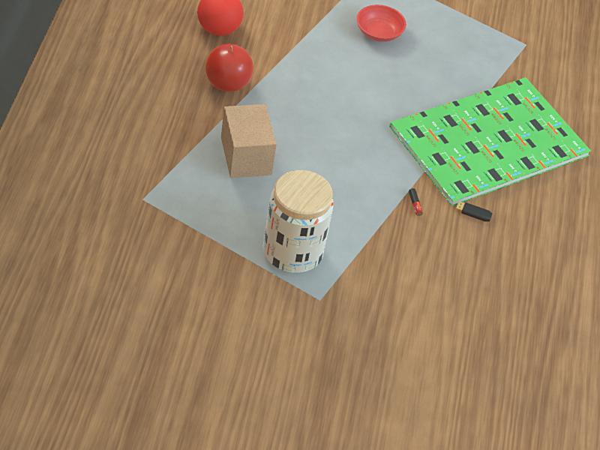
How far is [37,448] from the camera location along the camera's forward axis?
163.7 cm

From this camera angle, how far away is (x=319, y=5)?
7.263ft

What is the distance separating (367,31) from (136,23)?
35.9 centimetres

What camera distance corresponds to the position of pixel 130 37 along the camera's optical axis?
2.113 meters

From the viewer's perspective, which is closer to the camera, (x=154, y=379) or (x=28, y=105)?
(x=154, y=379)

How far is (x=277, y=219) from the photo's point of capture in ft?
5.858

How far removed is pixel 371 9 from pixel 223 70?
0.309 metres

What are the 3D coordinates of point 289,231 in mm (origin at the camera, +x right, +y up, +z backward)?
(-14, -8, -1786)

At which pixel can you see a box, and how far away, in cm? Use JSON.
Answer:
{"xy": [248, 140], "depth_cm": 191.3}

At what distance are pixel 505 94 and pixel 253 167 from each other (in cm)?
43.2

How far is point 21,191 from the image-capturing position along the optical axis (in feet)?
6.201

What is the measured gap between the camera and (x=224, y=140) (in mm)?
1970

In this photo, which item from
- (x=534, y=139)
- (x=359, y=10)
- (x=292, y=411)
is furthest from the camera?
(x=359, y=10)

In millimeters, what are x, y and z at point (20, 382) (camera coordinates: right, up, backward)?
(-341, -193, -1693)

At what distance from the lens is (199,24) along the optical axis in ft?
7.059

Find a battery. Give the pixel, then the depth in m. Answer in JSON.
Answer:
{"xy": [415, 202], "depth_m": 1.949}

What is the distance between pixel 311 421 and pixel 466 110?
1.989ft

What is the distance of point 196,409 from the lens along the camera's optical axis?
1.698 meters

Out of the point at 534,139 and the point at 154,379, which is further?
the point at 534,139
